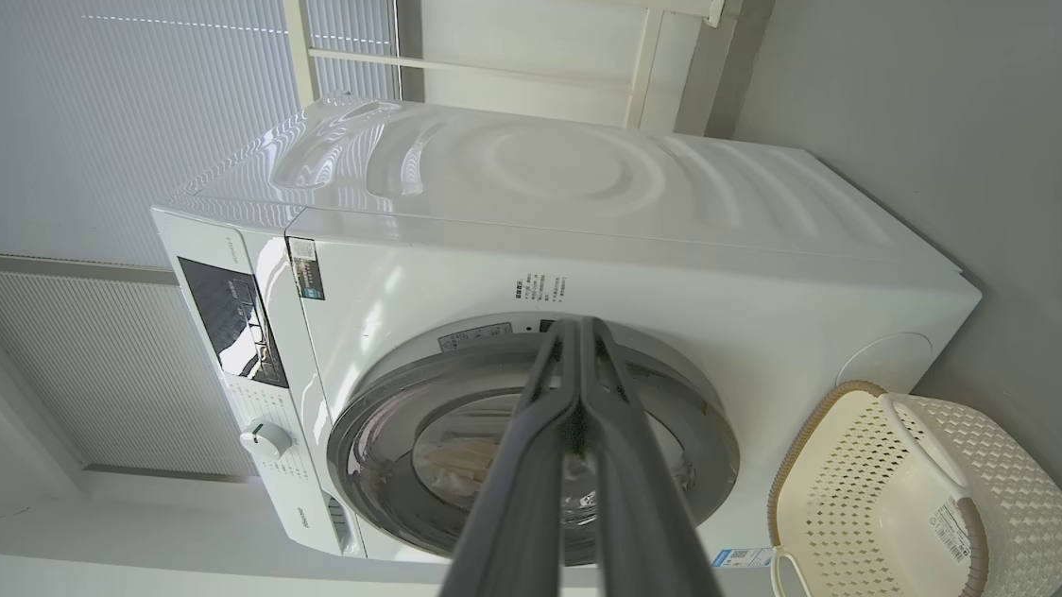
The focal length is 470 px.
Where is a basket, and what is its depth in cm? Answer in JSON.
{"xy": [915, 492], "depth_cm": 54.5}
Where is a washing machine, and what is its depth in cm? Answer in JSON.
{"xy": [621, 229], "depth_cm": 46.8}
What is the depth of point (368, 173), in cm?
50.2
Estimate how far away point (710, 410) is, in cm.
48.0
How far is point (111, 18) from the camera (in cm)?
120.6
